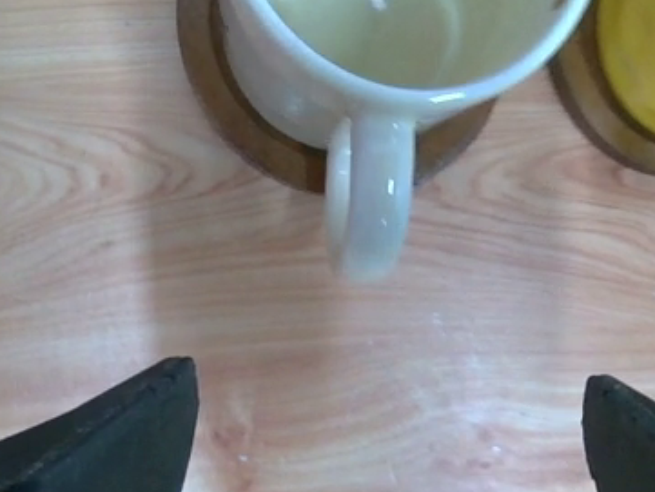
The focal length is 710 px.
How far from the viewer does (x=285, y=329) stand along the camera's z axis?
0.245 metres

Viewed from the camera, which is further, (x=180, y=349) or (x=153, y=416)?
(x=180, y=349)

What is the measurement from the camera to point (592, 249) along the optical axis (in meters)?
0.258

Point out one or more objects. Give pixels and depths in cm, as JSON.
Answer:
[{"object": "dark coaster", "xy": [213, 66], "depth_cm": 23.1}]

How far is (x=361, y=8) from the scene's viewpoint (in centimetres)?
23.8

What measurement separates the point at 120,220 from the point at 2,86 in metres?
0.054

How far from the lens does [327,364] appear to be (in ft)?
0.811

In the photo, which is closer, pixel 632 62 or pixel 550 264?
pixel 632 62

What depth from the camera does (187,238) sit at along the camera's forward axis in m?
0.241

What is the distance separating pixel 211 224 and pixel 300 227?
30 millimetres

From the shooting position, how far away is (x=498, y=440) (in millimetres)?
255

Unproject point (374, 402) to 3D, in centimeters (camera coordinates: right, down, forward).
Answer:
(1.7, 5.6, 24.9)

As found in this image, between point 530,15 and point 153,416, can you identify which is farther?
point 530,15

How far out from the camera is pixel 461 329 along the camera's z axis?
0.253 m

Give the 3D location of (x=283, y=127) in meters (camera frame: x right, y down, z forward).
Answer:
(-0.013, -0.037, 0.227)

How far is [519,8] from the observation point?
176mm

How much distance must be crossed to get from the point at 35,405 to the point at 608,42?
225mm

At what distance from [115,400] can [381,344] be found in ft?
0.470
